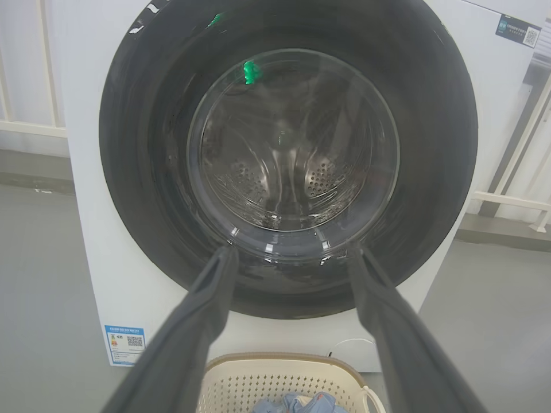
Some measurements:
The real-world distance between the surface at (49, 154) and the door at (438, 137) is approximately 1.69 m.
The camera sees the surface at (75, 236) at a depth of 1.00 m.
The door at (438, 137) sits 0.35 m from the camera.
